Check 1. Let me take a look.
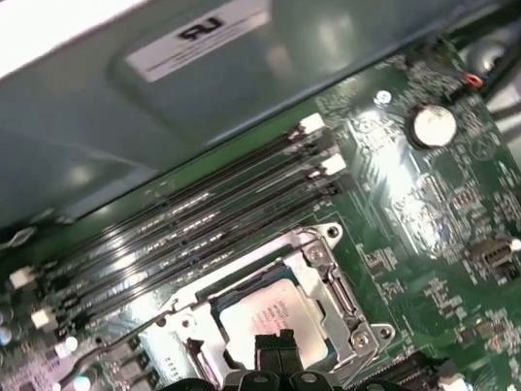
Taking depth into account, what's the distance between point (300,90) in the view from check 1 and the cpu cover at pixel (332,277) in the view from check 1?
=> 8.8 cm
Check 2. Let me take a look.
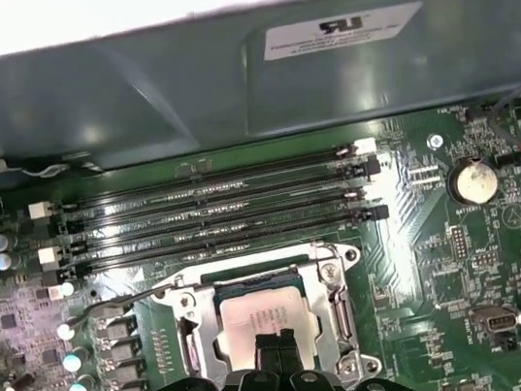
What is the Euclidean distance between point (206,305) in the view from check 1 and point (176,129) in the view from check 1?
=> Roughly 8.7 cm.
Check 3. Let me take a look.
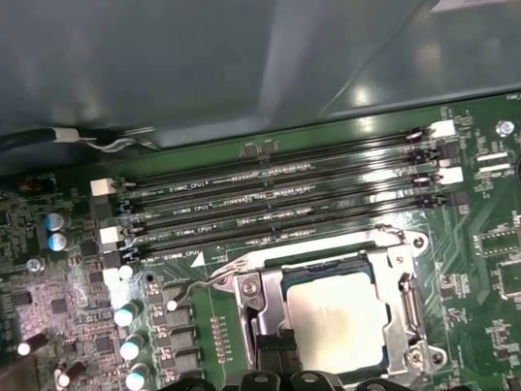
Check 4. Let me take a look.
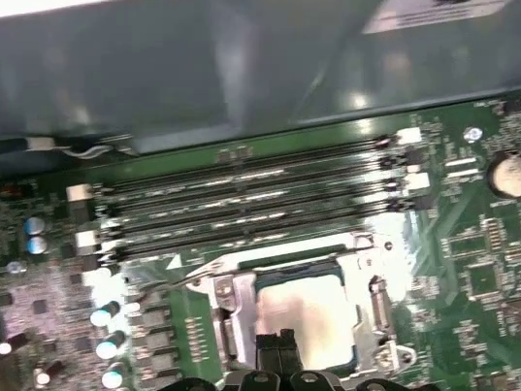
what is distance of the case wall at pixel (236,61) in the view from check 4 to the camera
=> I'd say 9.2 cm.
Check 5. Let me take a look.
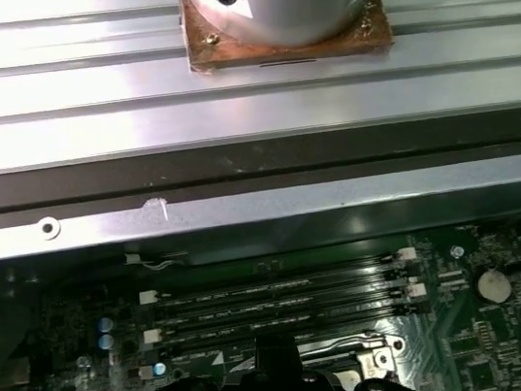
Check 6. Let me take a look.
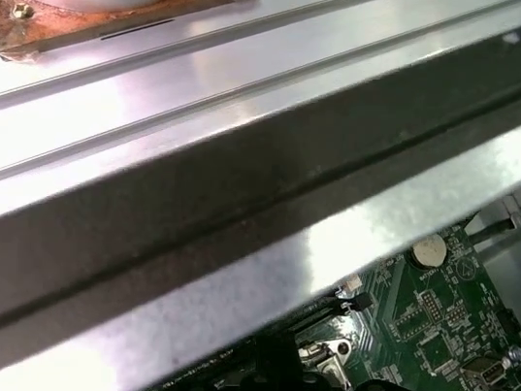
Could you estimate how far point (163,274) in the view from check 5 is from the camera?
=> It's roughly 22.3 cm from the lens.
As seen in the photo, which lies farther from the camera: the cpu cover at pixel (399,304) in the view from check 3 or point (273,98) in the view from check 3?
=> I think the cpu cover at pixel (399,304) in the view from check 3.
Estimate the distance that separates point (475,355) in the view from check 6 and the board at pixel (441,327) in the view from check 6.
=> Looks like 2.4 cm.
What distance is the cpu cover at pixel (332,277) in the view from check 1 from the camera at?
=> It's about 18.2 cm away.
